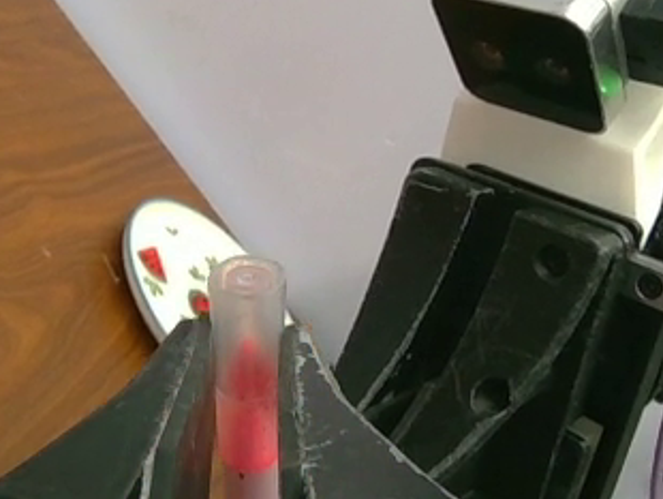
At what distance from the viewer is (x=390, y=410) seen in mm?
201

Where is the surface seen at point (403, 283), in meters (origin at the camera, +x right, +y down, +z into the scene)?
(0.017, 0.008, 0.206)

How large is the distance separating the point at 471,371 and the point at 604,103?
0.223ft

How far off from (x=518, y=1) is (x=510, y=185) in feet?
0.161

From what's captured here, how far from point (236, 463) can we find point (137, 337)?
453 mm

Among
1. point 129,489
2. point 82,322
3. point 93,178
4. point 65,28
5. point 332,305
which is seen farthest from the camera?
point 332,305

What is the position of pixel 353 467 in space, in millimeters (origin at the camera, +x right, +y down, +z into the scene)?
(2, 22, 87)

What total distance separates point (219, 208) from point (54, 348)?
401mm

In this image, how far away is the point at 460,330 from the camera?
0.210m

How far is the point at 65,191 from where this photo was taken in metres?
0.620

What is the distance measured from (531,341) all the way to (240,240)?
719 millimetres

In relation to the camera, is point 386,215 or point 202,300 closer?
point 202,300

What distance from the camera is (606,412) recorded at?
0.212 m

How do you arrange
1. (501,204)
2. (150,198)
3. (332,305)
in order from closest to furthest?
(501,204), (150,198), (332,305)

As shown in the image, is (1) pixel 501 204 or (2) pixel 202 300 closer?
(1) pixel 501 204

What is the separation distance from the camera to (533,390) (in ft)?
0.660

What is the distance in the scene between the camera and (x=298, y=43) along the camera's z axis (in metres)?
0.831

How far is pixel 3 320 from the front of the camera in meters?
0.483

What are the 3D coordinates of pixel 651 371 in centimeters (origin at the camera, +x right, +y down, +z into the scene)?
(7.7, 2.9, 20.5)

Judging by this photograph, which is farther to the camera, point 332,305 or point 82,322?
point 332,305

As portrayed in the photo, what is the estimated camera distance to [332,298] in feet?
2.894

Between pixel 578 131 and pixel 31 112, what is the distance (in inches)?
21.25

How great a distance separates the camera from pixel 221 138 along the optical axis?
0.873m
